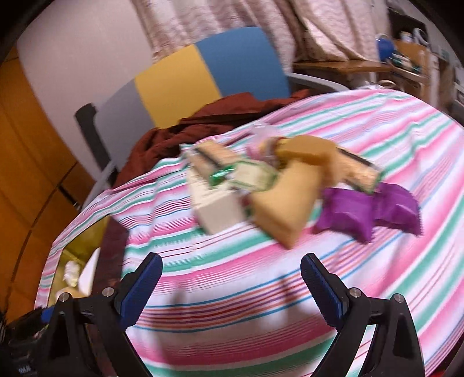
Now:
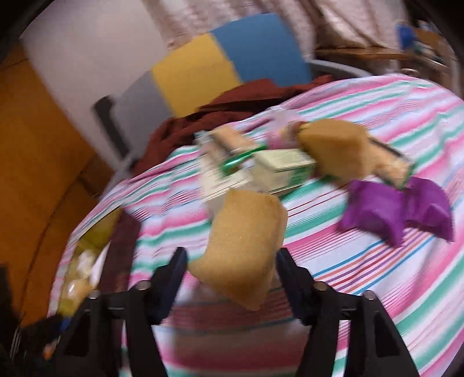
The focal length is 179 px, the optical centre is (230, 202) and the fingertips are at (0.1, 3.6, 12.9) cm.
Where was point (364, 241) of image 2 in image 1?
[337, 239]
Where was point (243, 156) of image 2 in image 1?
[228, 168]
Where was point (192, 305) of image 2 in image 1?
[177, 306]
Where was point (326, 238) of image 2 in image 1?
[302, 239]
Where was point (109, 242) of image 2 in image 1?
[96, 250]
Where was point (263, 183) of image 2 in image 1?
[247, 193]
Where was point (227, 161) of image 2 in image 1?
[213, 173]
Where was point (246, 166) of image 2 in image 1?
[230, 177]
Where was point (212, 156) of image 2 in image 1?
[198, 168]
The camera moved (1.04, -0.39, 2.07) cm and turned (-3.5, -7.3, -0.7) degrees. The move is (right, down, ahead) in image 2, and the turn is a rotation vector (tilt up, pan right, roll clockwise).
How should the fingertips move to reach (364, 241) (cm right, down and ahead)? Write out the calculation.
Match in image 1: (337, 239)
Lens distortion: too large to triangulate
Estimated depth ~ 12.3 cm
Right of the camera ~ 11.9 cm
Down from the camera ~ 3.4 cm
From the fingertips = (right, down, depth) - fingertips = (11.9, 3.4, 12.3) - (0.1, 3.6, 12.9) = (11.8, -0.2, -0.6) cm
Is that point where the fingertips would close? no
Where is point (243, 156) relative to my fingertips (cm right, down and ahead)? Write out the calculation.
Match in image 1: (228, 168)
Lens distortion: small
With the camera's turn undone = (228, 168) rotated by (3.5, 7.3, 0.7) degrees = (252, 156)
Disparity in x = 252 - 243 = 9 px, too small to triangulate
Estimated depth ~ 17.4 cm
Right of the camera ~ 1.3 cm
Down from the camera ~ -4.7 cm
From the fingertips = (right, down, depth) - fingertips = (1.3, -4.7, 17.4) - (0.1, 3.6, 12.9) = (1.2, -8.3, 4.5) cm
Is that point where the fingertips would close? no
